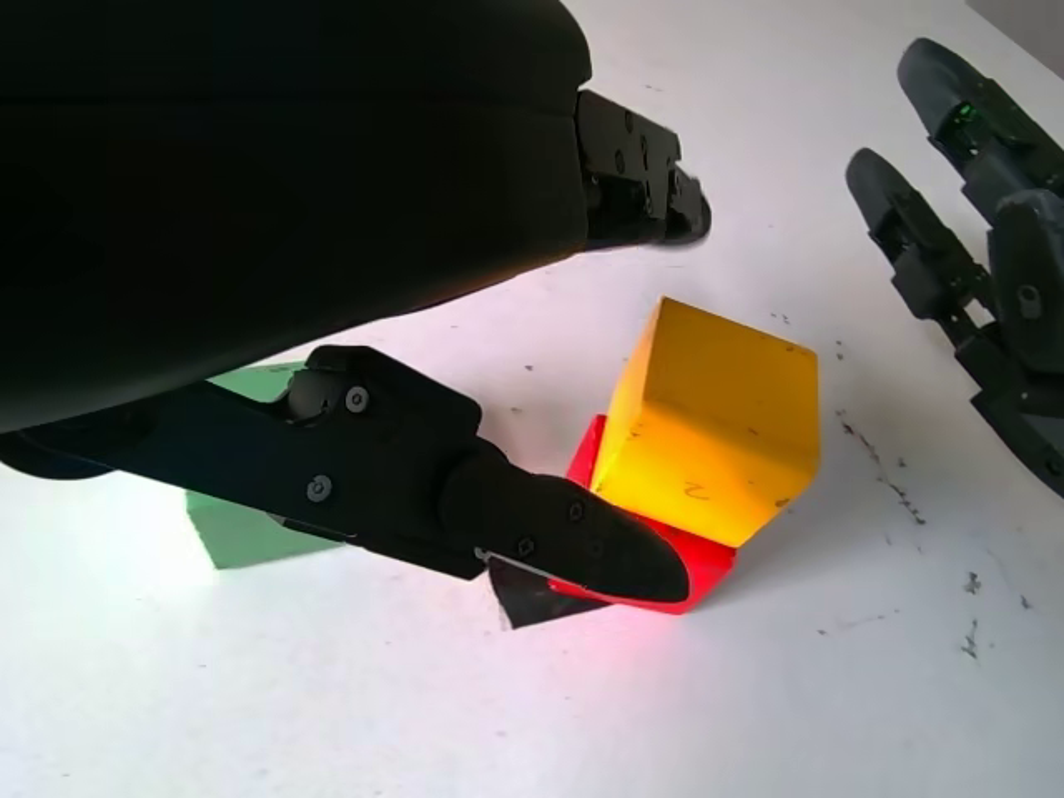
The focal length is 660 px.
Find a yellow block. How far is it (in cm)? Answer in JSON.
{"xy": [710, 441], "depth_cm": 16.7}
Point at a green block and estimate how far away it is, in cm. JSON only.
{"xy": [238, 536], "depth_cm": 19.5}
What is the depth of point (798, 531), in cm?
27.8
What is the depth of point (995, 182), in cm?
21.8
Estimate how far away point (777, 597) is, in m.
0.256
